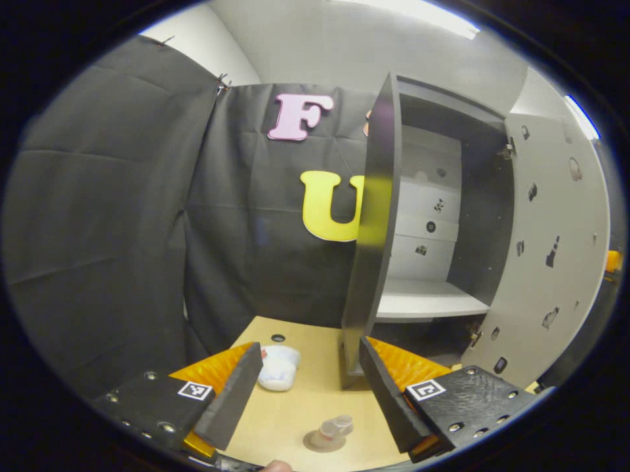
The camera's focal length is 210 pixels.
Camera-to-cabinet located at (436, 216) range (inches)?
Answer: 26.4 inches
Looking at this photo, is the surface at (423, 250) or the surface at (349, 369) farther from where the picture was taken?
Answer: the surface at (423, 250)
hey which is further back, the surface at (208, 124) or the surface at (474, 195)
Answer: the surface at (208, 124)
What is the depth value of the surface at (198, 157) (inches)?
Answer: 32.8 inches
